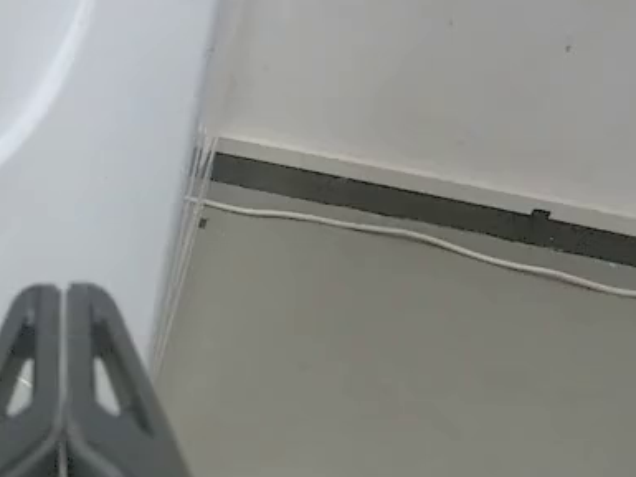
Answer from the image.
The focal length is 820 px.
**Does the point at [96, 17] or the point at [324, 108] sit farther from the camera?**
the point at [324, 108]

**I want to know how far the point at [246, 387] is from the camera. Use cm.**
81.5cm

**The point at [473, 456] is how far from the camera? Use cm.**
82.1cm

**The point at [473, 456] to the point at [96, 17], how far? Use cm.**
57.6cm

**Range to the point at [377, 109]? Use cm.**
102.2cm

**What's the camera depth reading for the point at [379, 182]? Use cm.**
106.9cm

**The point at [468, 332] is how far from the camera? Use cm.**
96.3cm

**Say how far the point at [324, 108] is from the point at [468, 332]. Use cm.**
30.1cm

